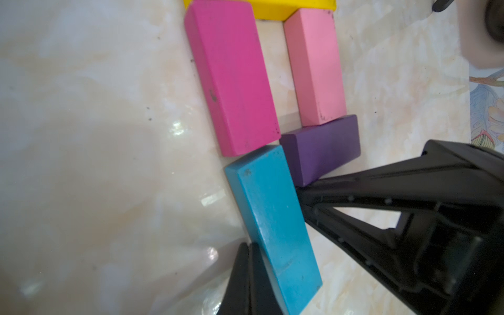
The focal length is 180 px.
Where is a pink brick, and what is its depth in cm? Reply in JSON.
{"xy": [221, 30], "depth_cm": 7.2}
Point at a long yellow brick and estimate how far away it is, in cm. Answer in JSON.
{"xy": [275, 10], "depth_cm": 9.1}
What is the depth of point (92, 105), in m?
0.064
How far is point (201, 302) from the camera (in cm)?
8.6
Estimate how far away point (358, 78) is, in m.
0.148
